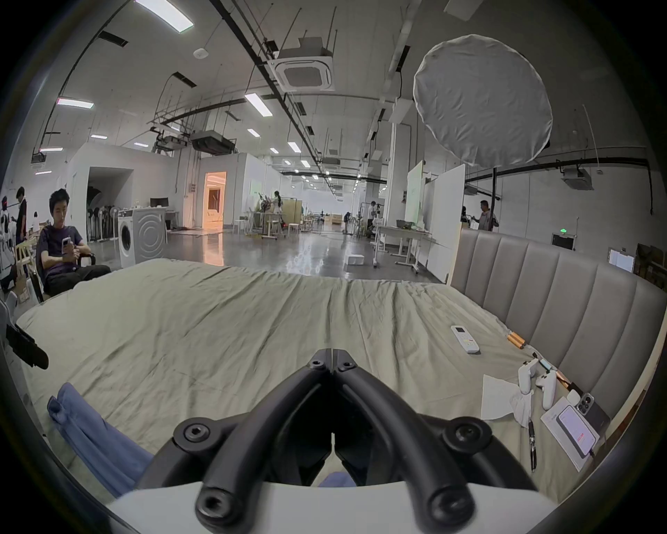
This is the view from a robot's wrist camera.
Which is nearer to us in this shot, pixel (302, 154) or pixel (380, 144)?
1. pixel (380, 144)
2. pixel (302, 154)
1
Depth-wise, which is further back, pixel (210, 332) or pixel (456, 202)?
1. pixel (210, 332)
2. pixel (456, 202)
2
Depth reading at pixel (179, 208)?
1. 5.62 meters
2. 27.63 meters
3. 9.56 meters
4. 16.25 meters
1
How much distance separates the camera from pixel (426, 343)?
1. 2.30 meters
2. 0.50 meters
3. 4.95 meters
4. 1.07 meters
2
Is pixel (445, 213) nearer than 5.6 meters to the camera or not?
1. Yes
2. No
1
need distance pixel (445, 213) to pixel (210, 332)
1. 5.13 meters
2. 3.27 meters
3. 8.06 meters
2
